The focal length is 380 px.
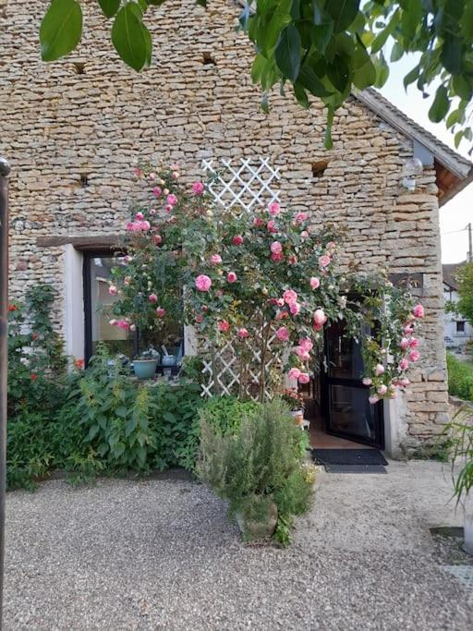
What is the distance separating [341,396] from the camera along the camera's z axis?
509 cm

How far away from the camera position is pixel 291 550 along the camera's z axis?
2455mm

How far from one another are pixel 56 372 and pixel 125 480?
64.2 inches

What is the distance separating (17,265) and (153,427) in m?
2.71

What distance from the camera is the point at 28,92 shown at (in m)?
4.78

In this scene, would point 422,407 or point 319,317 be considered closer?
point 319,317

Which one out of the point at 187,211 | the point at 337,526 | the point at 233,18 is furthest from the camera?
the point at 233,18

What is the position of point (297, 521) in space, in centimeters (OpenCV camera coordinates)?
(46, 155, 285)

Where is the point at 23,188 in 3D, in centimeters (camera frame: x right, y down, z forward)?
(-268, -161, 475)

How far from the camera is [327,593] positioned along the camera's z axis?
6.65ft

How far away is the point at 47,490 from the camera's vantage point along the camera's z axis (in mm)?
3539

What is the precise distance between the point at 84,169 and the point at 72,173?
16 cm

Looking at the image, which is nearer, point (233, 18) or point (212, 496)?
point (212, 496)

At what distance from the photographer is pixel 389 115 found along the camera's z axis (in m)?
4.36

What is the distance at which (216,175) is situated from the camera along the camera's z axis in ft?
13.1

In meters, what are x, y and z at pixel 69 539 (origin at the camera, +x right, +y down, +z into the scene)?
(-1.17, 1.58, 2.65)

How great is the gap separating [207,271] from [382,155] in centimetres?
282

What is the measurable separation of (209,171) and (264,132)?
2.69 feet

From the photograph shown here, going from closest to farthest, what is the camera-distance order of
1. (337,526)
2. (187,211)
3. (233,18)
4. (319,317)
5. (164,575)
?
(164,575) < (337,526) < (319,317) < (187,211) < (233,18)

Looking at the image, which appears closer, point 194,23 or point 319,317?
point 319,317

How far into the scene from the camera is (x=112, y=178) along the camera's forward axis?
4.66m

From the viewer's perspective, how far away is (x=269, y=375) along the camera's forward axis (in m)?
3.93

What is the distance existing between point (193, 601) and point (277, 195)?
154 inches
